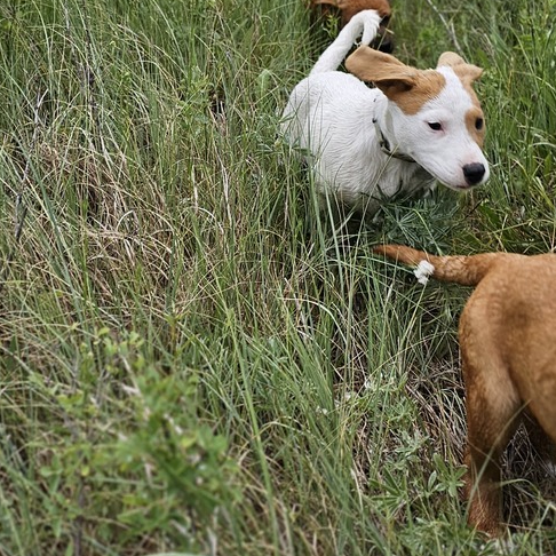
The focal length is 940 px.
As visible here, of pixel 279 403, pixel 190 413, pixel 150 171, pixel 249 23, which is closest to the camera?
pixel 190 413

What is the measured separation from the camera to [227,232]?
3149 mm

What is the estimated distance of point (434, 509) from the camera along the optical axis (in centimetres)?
276

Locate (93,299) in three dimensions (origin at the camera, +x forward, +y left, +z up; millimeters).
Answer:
(2759, 542, -62)

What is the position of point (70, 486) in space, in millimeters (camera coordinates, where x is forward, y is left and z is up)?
(2138, 464, -461)

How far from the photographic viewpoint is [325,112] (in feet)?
12.0

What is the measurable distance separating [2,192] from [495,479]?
66.0 inches

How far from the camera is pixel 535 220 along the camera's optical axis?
135 inches

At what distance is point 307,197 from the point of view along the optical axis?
3.57m

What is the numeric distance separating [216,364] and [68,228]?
25.8 inches

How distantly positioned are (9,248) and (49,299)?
0.27 m

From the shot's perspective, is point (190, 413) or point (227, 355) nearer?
point (190, 413)

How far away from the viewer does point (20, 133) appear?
322 cm

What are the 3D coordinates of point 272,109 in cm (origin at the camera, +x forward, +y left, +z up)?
(381, 2, 69)

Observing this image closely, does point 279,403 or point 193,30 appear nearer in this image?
point 279,403

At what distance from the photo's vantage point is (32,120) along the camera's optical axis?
3.28 m

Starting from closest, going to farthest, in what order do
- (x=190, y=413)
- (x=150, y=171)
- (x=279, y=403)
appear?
(x=190, y=413) → (x=279, y=403) → (x=150, y=171)

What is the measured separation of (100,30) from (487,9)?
77.7 inches

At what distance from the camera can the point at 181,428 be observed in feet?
7.04

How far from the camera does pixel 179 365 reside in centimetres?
255

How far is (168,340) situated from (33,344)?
1.37 ft

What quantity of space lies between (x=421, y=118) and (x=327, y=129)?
47 centimetres

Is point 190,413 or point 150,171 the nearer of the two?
point 190,413
